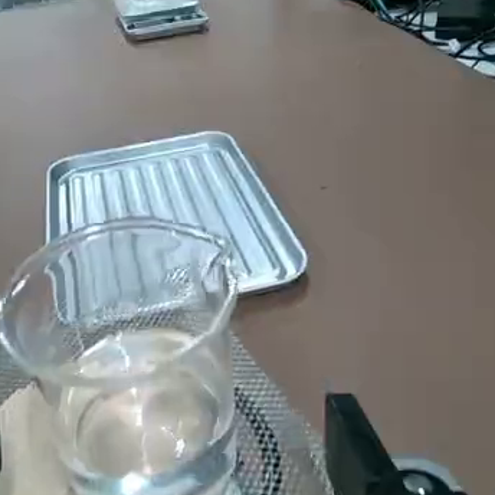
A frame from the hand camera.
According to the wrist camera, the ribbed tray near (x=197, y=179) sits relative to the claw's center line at 3.2cm up.
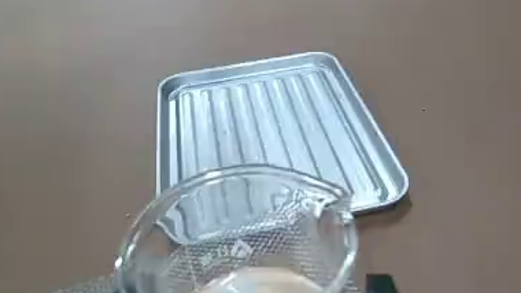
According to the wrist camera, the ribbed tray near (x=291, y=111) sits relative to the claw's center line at 0.4cm up.
